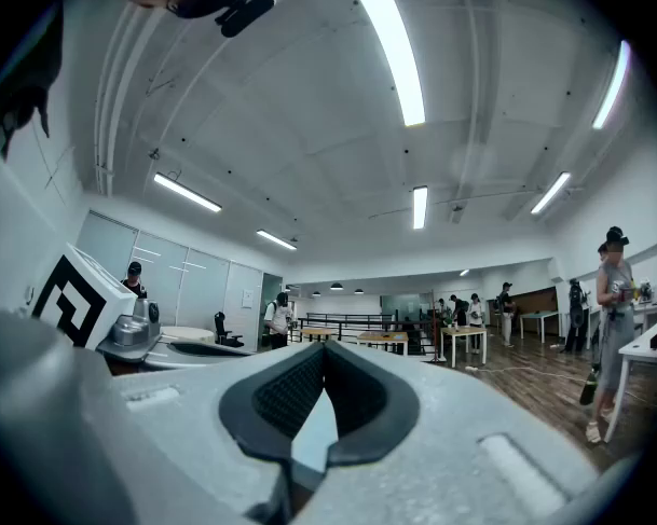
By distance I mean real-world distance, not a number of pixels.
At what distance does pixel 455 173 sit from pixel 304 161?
272.2 cm

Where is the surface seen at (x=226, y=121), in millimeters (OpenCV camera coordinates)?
(-1470, -2047, 1637)

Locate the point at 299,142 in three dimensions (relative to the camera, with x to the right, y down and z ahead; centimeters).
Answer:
(-44.1, -185.0, 213.5)

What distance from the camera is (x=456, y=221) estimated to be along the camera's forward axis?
339.3 cm

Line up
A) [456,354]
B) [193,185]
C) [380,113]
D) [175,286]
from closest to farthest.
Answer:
[380,113], [175,286], [193,185], [456,354]

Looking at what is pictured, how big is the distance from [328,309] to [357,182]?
169.41 inches

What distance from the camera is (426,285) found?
19.068ft

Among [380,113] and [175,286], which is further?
[175,286]

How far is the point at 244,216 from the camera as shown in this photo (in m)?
3.928

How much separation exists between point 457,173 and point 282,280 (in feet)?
17.632

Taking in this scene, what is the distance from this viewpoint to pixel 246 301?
12.646ft

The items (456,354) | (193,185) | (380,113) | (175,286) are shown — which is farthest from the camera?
(456,354)

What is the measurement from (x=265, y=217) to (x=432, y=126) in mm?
3965

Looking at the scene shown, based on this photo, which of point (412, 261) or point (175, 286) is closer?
point (175, 286)

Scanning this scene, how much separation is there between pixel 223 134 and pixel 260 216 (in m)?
2.255

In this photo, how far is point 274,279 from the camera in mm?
4909

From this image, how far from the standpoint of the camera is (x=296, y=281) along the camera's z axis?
5.147 metres

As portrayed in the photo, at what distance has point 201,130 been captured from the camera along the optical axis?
166.8 centimetres

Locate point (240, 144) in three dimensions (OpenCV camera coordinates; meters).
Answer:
(-1.421, -1.904, 2.066)

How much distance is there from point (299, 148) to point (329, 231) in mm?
2754

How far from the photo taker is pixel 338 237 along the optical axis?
15.960 ft

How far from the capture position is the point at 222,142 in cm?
197.2
